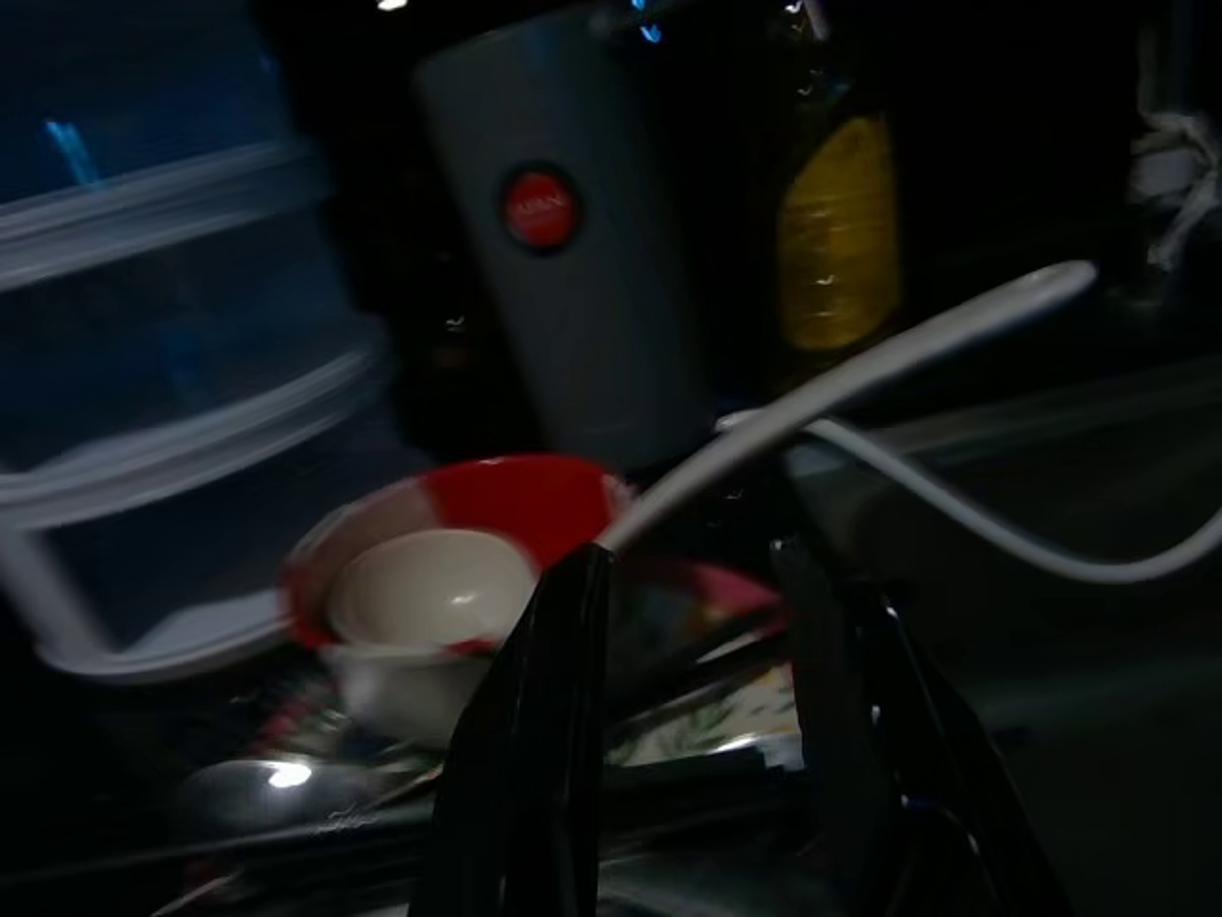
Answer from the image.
1. How much is the width of the red badge?
1.5 in
